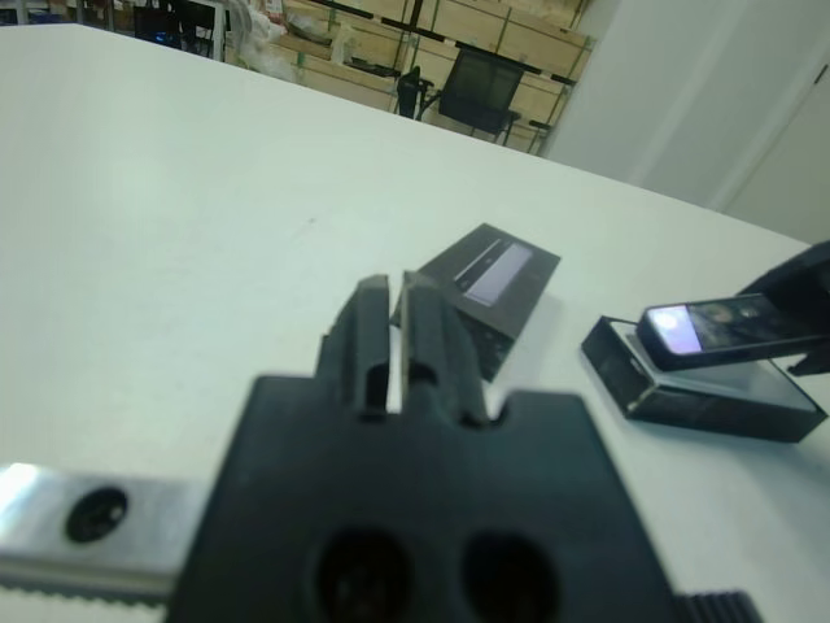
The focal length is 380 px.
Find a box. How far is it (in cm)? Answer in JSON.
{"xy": [494, 275], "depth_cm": 19.3}
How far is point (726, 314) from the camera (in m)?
0.164
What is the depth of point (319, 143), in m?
0.380
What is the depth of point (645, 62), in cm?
194.2
